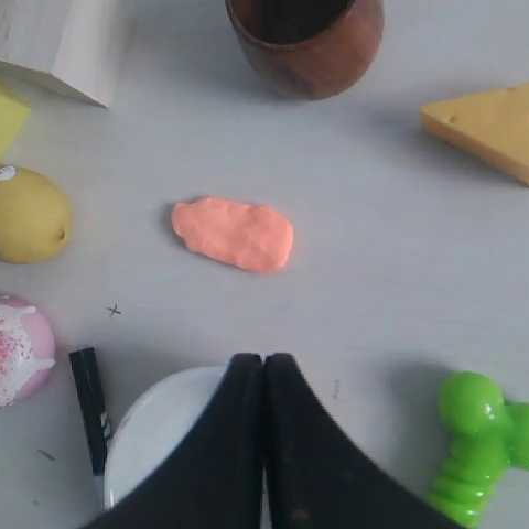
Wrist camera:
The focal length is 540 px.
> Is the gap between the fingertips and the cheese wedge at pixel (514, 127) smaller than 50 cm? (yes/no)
yes
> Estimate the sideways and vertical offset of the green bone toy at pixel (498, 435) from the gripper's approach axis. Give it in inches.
4.4 in to the right, then 4.0 in down
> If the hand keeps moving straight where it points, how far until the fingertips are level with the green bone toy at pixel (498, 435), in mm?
109 mm
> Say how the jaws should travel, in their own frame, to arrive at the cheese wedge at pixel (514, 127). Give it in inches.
4.8 in to the right, then 1.4 in up, then 6.3 in forward
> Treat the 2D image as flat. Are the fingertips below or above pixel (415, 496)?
above
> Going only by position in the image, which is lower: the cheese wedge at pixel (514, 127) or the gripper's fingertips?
the gripper's fingertips
